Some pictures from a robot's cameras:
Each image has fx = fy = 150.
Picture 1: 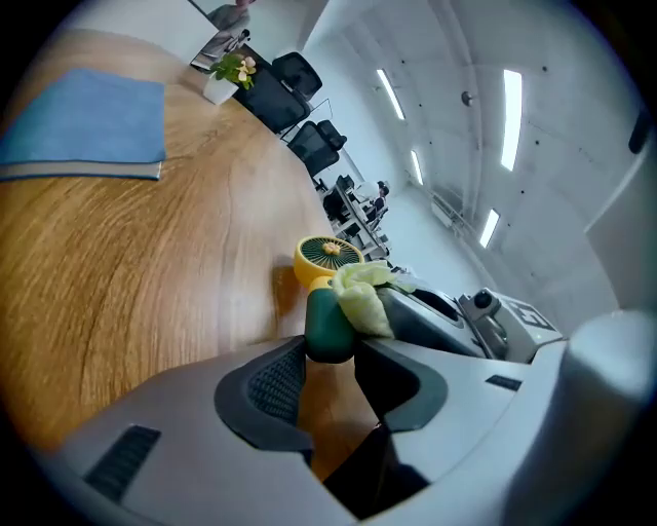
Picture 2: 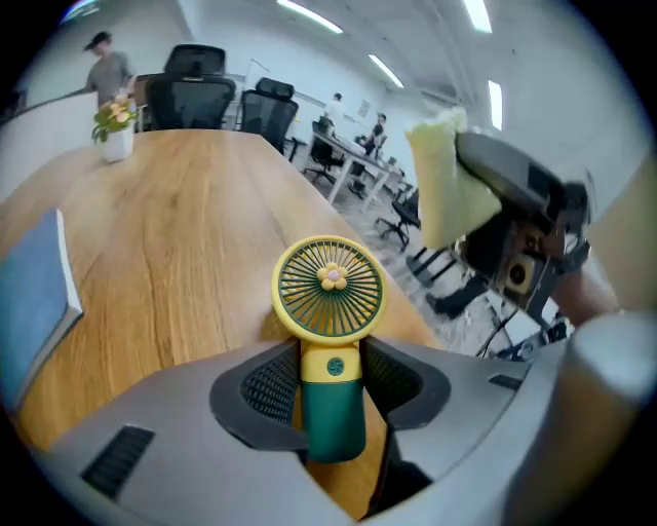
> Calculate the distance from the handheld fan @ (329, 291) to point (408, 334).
Around 14.5 centimetres.
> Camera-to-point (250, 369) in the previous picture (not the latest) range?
Point (250, 369) in the previous picture (not the latest) sits about 5.2 centimetres away.
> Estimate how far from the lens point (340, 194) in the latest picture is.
281.9 centimetres or so.
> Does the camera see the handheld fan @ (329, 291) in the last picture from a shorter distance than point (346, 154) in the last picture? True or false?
True
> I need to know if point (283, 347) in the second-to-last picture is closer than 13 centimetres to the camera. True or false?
True
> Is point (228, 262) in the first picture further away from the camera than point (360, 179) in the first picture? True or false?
False
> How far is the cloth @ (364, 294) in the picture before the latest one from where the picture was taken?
I'd say 8.2 centimetres.
